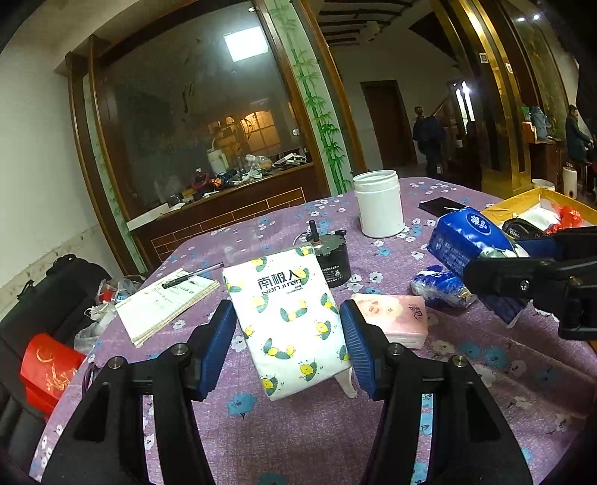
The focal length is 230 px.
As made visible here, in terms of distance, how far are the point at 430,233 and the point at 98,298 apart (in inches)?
54.94

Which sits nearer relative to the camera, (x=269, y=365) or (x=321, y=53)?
(x=269, y=365)

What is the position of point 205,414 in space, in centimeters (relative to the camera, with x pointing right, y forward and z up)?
(-7.5, 16.0, -15.7)

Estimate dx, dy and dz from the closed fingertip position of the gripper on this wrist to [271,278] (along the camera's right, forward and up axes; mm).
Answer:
(-7, -14, 17)

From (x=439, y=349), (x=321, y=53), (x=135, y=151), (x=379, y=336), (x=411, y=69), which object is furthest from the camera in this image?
(x=411, y=69)

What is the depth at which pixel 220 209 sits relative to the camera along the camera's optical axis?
121.6 cm

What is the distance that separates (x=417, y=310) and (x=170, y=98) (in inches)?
63.69

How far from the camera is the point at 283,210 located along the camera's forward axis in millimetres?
696

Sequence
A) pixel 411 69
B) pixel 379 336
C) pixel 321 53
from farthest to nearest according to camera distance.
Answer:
pixel 411 69, pixel 321 53, pixel 379 336

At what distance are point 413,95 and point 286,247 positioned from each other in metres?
5.512

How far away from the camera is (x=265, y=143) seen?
4.191 feet

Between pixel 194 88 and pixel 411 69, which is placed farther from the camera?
pixel 411 69

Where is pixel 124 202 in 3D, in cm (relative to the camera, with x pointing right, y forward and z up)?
(-104.8, 120.3, 27.2)

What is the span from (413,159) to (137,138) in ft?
16.877

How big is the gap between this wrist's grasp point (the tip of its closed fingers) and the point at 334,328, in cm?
3.4

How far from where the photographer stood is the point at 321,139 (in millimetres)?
1288

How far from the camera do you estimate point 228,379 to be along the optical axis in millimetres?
199

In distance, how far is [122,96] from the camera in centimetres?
106.1

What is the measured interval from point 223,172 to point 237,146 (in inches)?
7.16

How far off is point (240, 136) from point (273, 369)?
54.81 inches

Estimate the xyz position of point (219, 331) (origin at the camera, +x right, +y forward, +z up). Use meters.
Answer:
(-0.029, 0.091, -0.037)

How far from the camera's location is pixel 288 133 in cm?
125.1

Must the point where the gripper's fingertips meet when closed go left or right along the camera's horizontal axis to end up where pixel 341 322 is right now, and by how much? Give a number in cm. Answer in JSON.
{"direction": "right", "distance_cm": 2.8}

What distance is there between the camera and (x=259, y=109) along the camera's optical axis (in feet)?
3.923

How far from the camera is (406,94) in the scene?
3.807 meters

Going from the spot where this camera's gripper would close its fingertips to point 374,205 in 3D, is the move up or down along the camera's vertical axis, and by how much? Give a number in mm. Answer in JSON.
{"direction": "up", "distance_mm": 101}

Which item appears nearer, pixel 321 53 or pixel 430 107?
pixel 321 53
